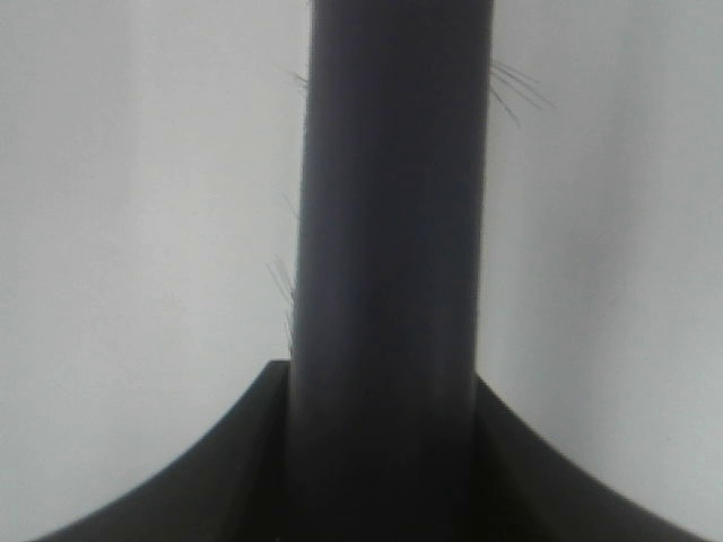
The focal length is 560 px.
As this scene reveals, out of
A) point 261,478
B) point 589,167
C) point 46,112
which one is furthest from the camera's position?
point 589,167

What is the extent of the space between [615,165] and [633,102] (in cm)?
3.2

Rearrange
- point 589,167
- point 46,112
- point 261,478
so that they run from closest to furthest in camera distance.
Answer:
point 261,478 < point 46,112 < point 589,167

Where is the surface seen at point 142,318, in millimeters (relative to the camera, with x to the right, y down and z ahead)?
(-106, 33, 274)

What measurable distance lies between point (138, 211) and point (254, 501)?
0.218 m

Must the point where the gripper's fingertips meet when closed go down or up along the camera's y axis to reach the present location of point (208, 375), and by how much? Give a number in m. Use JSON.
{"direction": "down", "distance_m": 0.030}

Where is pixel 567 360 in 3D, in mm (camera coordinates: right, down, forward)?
(110, 59, 305)

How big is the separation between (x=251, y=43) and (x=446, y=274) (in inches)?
8.22

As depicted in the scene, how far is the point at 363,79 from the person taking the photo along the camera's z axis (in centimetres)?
9.0

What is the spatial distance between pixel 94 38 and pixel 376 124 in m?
0.219

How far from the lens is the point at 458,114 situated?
0.305 ft

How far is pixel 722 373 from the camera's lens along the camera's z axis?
12.47 inches

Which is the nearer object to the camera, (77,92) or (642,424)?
(77,92)

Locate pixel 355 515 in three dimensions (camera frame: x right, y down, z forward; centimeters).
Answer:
(-0.1, 4.0, 8.7)

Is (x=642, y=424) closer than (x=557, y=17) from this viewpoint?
No

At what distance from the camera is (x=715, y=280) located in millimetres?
308

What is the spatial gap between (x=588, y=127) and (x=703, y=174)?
2.72 inches

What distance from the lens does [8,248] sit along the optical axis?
262 mm

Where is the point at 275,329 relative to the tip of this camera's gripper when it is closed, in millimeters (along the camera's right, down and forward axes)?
(-44, 8, 162)

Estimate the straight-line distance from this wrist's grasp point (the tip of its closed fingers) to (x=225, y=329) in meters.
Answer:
0.173

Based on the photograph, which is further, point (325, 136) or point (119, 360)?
point (119, 360)

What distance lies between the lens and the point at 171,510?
0.217 ft

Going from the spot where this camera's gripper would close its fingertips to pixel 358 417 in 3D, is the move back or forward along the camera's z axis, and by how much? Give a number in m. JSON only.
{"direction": "back", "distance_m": 0.033}

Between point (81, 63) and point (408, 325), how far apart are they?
23.4 cm

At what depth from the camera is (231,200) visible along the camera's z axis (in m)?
0.271

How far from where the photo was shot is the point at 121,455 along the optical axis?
282mm

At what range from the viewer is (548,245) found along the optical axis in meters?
0.294
